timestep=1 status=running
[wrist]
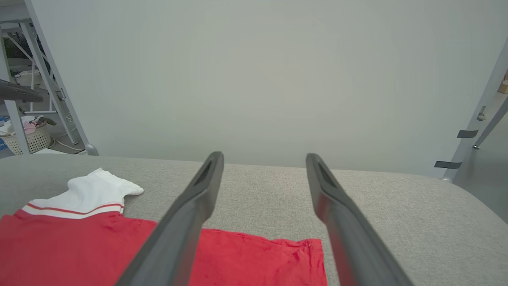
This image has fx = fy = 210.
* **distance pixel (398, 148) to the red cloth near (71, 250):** 67.6 cm.
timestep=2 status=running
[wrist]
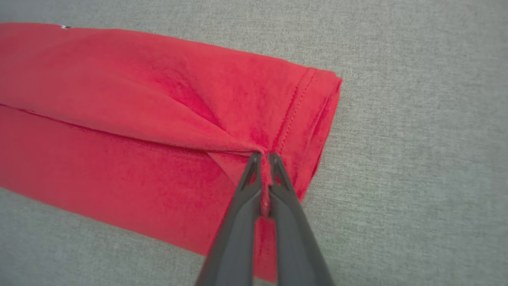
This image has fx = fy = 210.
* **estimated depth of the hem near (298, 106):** 11.5 cm.
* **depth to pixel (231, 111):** 12.6 cm.
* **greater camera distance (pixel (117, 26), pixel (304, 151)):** Pixel (117, 26).
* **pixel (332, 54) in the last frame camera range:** 14.4 cm.
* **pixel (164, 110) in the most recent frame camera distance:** 13.3 cm.
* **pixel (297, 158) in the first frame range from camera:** 61.2 cm.
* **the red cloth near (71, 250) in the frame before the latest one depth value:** 25.1 cm.
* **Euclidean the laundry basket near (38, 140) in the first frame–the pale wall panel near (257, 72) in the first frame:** 154.2 cm.
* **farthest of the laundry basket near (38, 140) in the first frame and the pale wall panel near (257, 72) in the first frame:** The laundry basket.
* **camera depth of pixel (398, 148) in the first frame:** 53.4 cm.
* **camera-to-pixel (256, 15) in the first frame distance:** 45.6 cm.
